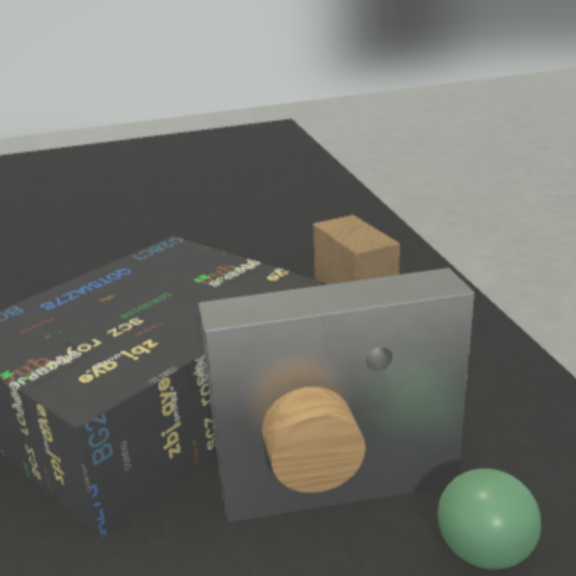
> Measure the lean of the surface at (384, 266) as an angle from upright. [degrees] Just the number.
0
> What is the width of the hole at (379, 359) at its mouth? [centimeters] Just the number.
1.5
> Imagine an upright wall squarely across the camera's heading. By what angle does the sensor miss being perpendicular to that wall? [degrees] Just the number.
64
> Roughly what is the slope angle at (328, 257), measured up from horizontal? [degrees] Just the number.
90
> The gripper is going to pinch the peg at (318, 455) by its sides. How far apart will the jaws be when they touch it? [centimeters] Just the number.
4.9
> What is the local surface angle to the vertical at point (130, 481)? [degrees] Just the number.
0
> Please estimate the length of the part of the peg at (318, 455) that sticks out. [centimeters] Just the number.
2.6
